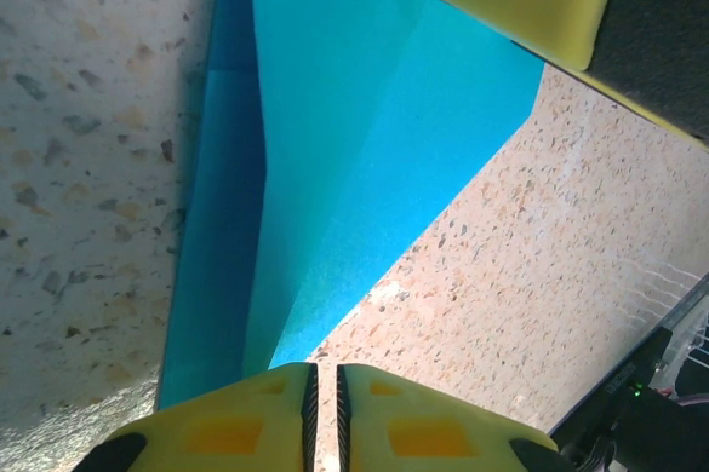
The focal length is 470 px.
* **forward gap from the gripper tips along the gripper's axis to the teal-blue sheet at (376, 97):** 2.8 cm
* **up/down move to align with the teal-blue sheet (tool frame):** 5.0 cm up
